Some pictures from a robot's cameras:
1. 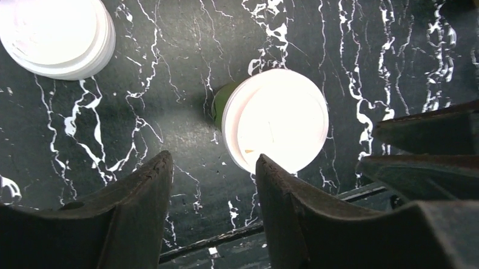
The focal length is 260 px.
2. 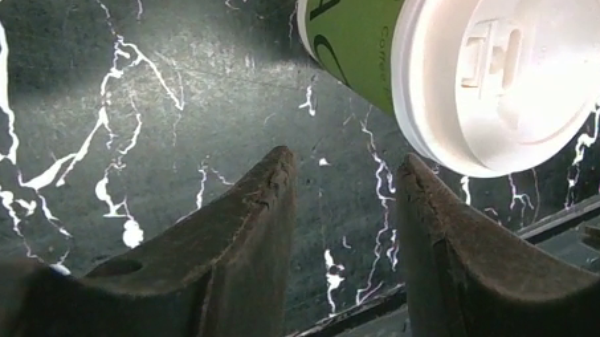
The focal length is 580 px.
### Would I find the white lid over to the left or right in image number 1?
Left.

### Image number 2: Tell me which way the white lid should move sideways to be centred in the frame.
Left.

